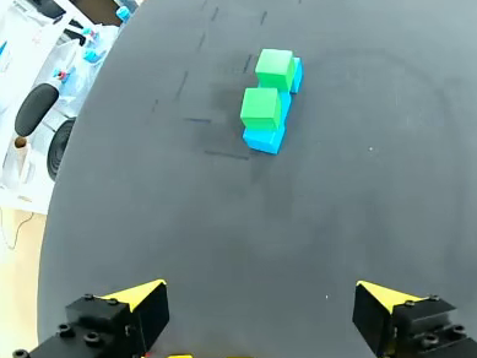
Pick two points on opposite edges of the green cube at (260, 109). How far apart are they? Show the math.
Physical size ≈ 3.3 cm
Edge pixels: (242, 109), (280, 109)
Size in the image = 280 - 242 = 38 px
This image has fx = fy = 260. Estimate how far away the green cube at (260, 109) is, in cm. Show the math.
Depth = focal length * physical size / size in the image = 260 * 3.3 / 38 = 22.6 cm
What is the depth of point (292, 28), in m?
0.29
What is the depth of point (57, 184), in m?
0.34
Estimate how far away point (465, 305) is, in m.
0.18
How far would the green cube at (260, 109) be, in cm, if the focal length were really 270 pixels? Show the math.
Depth = focal length * physical size / size in the image = 270 * 3.3 / 38 = 23.4 cm
